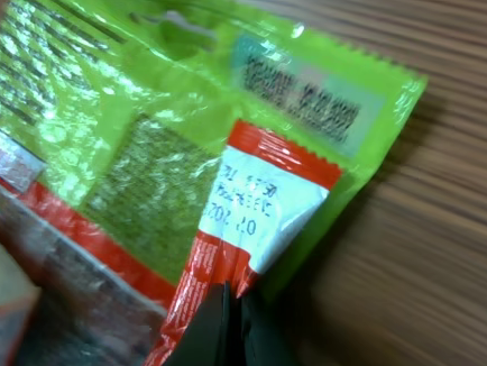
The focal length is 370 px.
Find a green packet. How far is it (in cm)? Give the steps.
Location: (132, 65)
Edge pixels: (130, 288), (227, 0)
Size in pixels = √((227 - 130)² + (288 - 0)²) = 304 px
Real size ≈ 8.9 cm
Distance = focal length × real size / size in pixels = 370 × 8.9 / 304 = 10.8 cm
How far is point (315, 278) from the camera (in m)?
0.098
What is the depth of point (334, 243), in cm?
9.6
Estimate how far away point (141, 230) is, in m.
0.108
